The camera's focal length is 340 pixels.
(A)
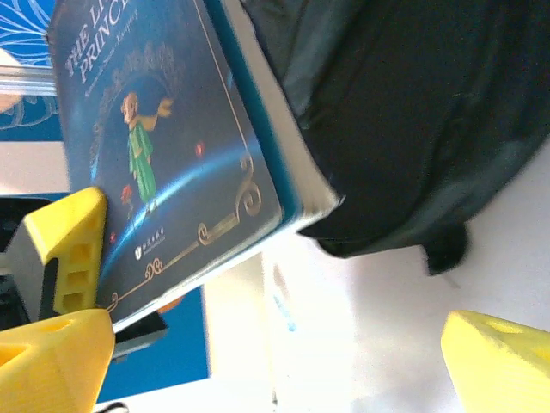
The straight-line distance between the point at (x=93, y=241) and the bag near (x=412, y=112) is 22.4 centimetres.
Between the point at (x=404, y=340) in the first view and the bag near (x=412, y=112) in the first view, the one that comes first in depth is the bag near (x=412, y=112) in the first view.
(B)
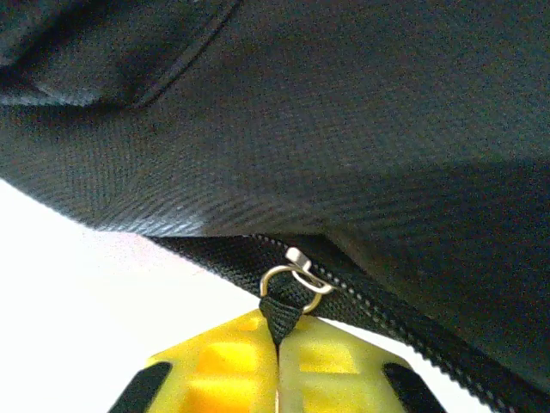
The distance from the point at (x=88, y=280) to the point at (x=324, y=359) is 22.5 centimetres.
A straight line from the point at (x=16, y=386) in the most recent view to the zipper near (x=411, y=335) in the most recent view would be 36.1 centimetres long.
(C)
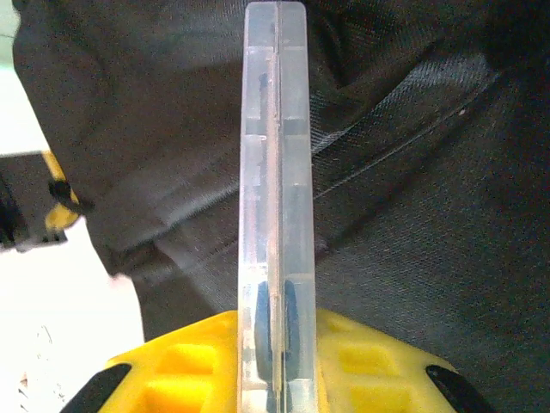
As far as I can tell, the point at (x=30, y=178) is 23.8 centimetres from the camera.
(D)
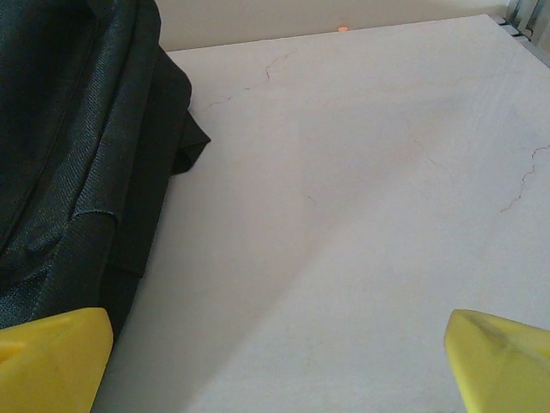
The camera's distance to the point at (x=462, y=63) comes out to 30.9 centimetres.
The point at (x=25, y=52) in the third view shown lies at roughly 23.1 centimetres from the camera.
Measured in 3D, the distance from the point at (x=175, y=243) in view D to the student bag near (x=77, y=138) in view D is 7.8 centimetres.
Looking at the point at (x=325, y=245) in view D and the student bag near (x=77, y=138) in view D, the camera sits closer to the student bag near (x=77, y=138) in view D.
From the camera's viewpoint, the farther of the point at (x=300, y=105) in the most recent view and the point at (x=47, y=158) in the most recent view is the point at (x=300, y=105) in the most recent view.
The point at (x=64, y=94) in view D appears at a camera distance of 18.5 centimetres.
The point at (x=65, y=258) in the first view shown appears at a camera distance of 15.4 centimetres.
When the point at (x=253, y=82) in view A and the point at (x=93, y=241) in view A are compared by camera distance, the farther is the point at (x=93, y=241) in view A.
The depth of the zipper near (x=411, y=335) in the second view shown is 6.2 centimetres.
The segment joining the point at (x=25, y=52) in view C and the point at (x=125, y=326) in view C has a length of 25.9 centimetres.
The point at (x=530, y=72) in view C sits 11.4 centimetres from the camera.
